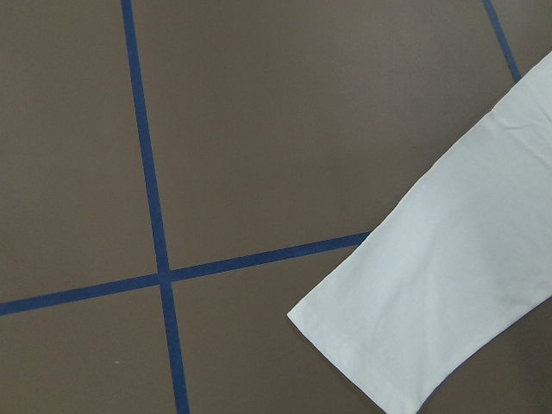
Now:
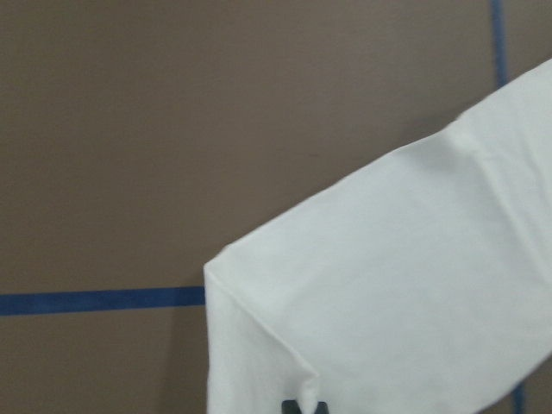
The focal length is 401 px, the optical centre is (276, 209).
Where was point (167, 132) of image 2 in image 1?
[296, 165]
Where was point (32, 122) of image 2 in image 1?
[232, 173]
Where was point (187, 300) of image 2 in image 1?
[325, 249]
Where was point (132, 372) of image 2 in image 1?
[306, 288]
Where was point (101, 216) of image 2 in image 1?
[274, 213]
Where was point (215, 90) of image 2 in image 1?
[315, 139]
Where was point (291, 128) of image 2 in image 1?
[359, 151]
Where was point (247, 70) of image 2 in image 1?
[329, 125]
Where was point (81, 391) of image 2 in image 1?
[284, 300]
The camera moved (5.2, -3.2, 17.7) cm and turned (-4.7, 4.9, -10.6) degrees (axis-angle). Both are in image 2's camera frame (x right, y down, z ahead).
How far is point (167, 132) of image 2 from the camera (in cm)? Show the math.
In image 1: (296, 165)
Lens distortion: small
Corrected for the turn = (296, 165) rotated by (4.7, -4.9, 10.6) degrees = (273, 133)
Disparity in x = 273 − 167 = 106 px
Pixels from centre = 273 − 276 = -3 px
Depth = (focal length × move right − pixels from centre × move ahead) / disparity = (401 × 5.2 − (-3) × 17.7) / 106 = (2085.2 − (-53.1)) / 106 = 2138.3 / 106 = 20.2 cm
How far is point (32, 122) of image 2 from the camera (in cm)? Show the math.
In image 1: (232, 173)
Lens distortion: small
Corrected for the turn = (232, 173) rotated by (4.7, -4.9, 10.6) degrees = (207, 128)
Disparity in x = 207 − 32 = 175 px
Pixels from centre = 207 − 276 = -69 px
Depth = (focal length × move right − pixels from centre × move ahead) / disparity = (401 × 5.2 − (-69) × 17.7) / 175 = (2085.2 − (-1221.3)) / 175 = 3306.5 / 175 = 18.9 cm
